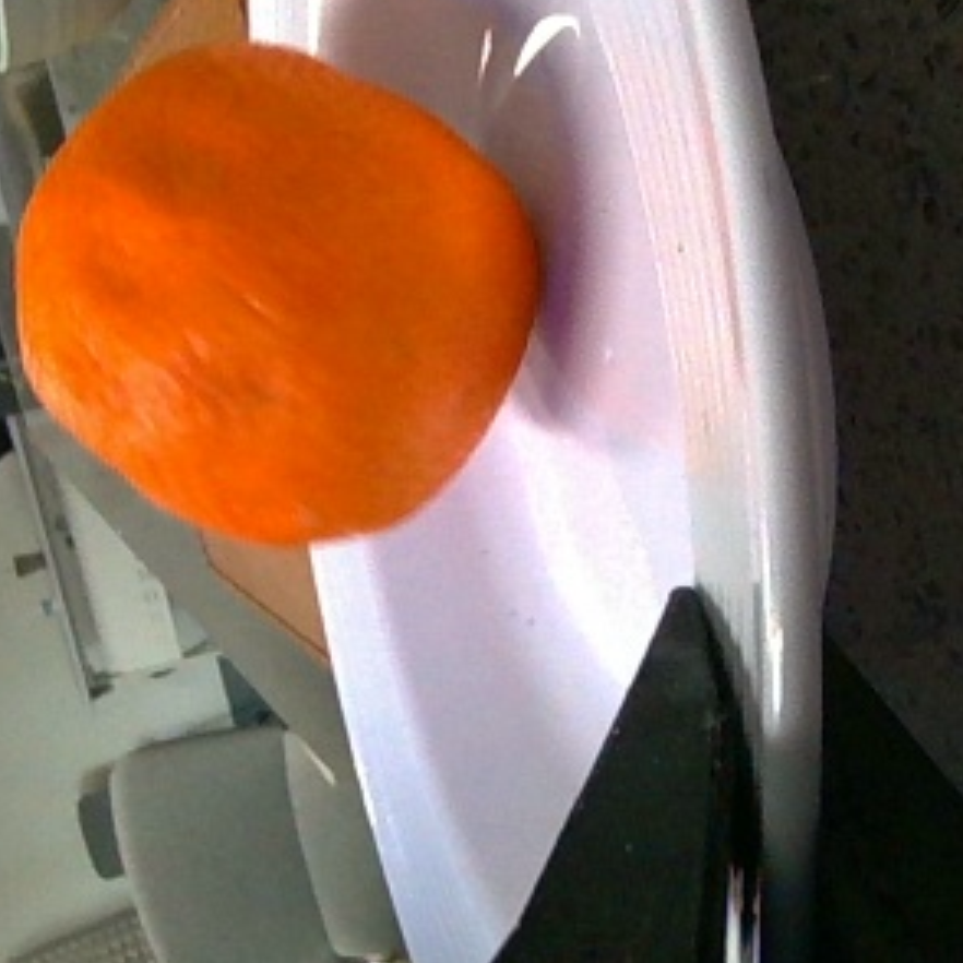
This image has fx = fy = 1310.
**Please report the distance between the lens and the orange near <283, 283>. Measure in millimetres.**
155 millimetres

**Judging by the image, how wide do you think the orange near <283, 283> is (millimetres)?**
64 millimetres

